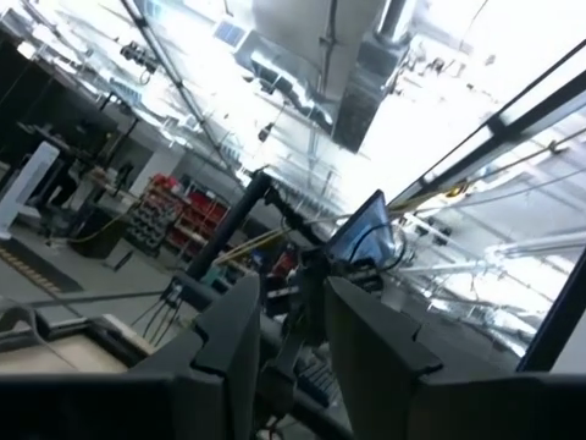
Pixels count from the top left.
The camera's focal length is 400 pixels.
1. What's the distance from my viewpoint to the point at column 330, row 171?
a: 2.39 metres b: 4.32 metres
b
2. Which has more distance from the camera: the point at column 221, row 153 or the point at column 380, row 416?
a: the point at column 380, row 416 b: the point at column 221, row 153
b
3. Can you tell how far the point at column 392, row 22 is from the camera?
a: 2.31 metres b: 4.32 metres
a
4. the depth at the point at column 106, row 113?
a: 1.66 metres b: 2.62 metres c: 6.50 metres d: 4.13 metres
d
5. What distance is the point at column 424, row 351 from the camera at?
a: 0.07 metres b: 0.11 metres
a
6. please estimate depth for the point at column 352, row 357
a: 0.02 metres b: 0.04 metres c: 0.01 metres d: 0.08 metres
d
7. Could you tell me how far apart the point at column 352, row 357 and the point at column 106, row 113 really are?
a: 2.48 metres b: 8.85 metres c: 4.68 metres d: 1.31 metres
c
